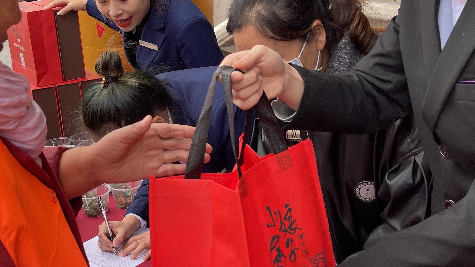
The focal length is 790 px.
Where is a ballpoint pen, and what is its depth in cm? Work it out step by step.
Position in the image: (107, 224)
Endpoints: (98, 196), (117, 256)
Size in the image = sqrt((117 - 98)^2 + (256 - 196)^2) = 63 px
Physical size ≈ 13.7 cm
Depth = focal length * physical size / size in the image = 790 * 13.7 / 63 = 171.8 cm
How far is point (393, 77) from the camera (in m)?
1.476
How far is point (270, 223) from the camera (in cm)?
109.9
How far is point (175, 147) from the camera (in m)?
1.273
